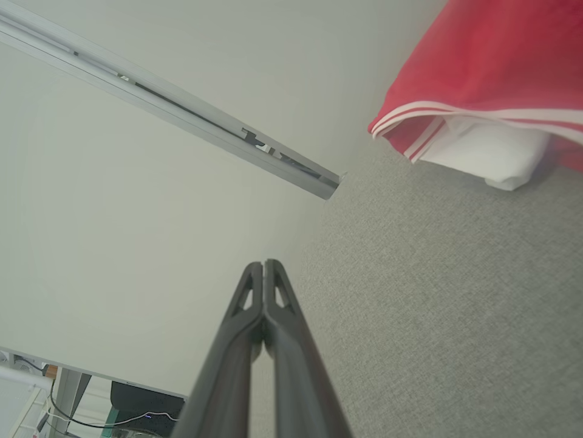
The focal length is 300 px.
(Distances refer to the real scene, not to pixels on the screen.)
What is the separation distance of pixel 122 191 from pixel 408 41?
28.04 inches

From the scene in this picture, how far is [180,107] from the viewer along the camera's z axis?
65.5 centimetres

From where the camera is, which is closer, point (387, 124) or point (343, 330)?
point (387, 124)

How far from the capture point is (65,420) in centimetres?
122.4

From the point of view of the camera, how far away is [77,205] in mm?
716

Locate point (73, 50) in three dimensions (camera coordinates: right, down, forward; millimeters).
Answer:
(-441, -343, 577)

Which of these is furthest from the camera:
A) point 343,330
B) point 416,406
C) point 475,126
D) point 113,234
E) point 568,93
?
point 113,234

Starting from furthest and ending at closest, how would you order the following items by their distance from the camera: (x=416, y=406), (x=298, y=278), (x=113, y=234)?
(x=113, y=234) → (x=298, y=278) → (x=416, y=406)

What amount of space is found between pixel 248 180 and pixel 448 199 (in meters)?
0.553

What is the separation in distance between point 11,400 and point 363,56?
136.56 inches

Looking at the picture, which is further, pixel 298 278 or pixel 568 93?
pixel 298 278

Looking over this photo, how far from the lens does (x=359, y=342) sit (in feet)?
0.804

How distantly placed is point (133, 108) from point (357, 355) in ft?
2.178

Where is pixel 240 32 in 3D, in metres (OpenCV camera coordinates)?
(-0.100, -0.362, 0.599)

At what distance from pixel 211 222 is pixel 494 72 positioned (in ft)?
2.271

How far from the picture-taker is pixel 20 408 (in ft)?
6.934

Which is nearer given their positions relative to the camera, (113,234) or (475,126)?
(475,126)

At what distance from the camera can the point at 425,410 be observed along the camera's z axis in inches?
6.95

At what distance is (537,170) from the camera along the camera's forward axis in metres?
0.189

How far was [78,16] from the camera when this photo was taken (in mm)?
553

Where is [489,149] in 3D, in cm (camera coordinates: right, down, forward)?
(11.7, -4.1, 19.2)

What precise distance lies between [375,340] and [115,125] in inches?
27.10

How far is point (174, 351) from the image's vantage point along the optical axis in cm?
99.9
